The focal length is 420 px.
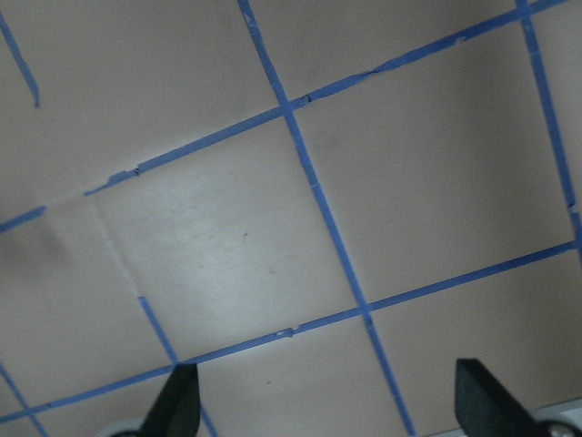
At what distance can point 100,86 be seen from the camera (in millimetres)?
445

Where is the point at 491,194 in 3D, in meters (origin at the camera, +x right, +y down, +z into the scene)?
(0.205, -0.025, 0.437)

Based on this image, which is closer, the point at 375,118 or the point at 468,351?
the point at 375,118

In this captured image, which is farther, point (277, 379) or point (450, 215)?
point (277, 379)

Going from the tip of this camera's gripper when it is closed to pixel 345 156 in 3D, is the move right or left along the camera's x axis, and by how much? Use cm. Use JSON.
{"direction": "right", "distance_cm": 4.3}

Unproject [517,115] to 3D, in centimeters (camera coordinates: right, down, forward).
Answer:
(22.0, -10.1, 41.3)

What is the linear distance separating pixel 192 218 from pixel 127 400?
275 millimetres

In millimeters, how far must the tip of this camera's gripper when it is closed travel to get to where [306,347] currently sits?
364

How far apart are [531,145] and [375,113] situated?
15.8cm

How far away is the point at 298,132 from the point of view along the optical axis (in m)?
0.44

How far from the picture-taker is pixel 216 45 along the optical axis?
0.42 m

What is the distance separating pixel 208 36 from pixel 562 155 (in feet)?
1.22

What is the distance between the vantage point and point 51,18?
0.43m

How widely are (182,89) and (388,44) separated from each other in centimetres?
21.2

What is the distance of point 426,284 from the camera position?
47.3 centimetres

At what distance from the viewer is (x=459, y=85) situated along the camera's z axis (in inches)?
16.17

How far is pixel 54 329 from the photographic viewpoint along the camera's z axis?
0.54m

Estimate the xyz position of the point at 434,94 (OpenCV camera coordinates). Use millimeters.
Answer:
(139, -122, 415)

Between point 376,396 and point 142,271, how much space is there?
322 millimetres

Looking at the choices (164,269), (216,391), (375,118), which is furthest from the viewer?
(216,391)

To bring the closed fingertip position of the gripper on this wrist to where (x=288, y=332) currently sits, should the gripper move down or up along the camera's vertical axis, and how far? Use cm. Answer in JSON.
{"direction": "down", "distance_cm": 7.9}

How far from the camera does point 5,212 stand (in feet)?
1.64

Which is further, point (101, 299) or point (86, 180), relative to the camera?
point (101, 299)

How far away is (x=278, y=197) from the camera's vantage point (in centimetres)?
46.0

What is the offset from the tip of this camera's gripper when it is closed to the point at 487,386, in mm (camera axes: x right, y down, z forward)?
(45, -9, -37)

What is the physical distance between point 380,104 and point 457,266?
7.67 inches

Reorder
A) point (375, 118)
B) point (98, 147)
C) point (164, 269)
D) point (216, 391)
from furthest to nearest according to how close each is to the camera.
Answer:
point (216, 391), point (164, 269), point (98, 147), point (375, 118)
